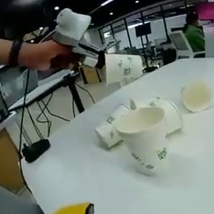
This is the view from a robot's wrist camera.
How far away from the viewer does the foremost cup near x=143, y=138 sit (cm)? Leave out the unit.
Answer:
21.1
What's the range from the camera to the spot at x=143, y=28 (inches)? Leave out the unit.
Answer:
156.1
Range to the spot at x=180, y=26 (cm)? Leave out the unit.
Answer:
451.7
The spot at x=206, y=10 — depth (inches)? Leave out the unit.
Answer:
84.1
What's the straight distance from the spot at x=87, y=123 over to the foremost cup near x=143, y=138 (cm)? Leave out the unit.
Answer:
35.6
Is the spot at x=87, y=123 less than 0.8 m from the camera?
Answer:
yep
